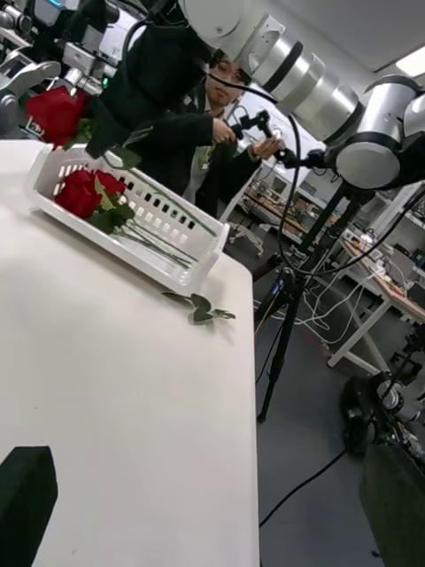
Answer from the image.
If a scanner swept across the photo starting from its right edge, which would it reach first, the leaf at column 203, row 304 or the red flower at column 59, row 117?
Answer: The leaf
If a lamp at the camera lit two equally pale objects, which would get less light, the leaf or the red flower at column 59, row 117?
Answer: The leaf
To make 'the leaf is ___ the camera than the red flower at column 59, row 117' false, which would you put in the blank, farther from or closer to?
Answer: Closer to
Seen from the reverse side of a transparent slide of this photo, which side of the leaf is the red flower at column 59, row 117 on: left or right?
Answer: Right
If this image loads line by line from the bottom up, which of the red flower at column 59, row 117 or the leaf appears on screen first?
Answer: The leaf
